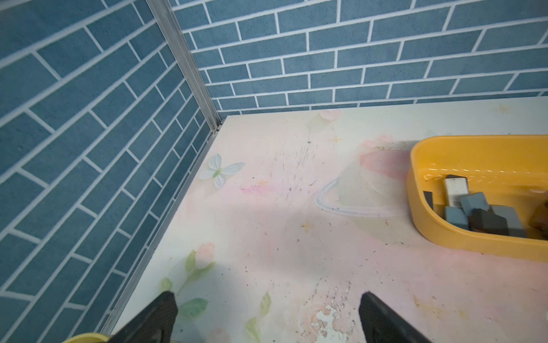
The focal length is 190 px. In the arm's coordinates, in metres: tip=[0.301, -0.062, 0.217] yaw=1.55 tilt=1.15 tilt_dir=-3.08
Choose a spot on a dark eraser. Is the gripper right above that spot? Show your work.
Dark eraser: at (488, 223)
Where the gripper would land: (297, 324)
Gap right in the picture ≈ 0.258 m
Gap up in the picture ≈ 0.093 m
Picture right, in the arm's axes = (cos(yaw), sin(yaw)) = (cos(1.55), sin(1.55)) = (0.021, 1.000)
Picture up, in the arm's axes = (-sin(yaw), cos(yaw)) = (-1.000, 0.021)
Move = gap right × picture right + gap up × picture up = 0.258 × (0.021, 1.000) + 0.093 × (-1.000, 0.021) = (-0.088, 0.260) m
New position = tip + move = (0.301, -0.062) + (-0.088, 0.260) = (0.213, 0.198) m
Distance to move = √((-0.088)² + 0.260²) = 0.274 m
Lined up (within 0.02 m)? 0.274 ≥ 0.02, so no
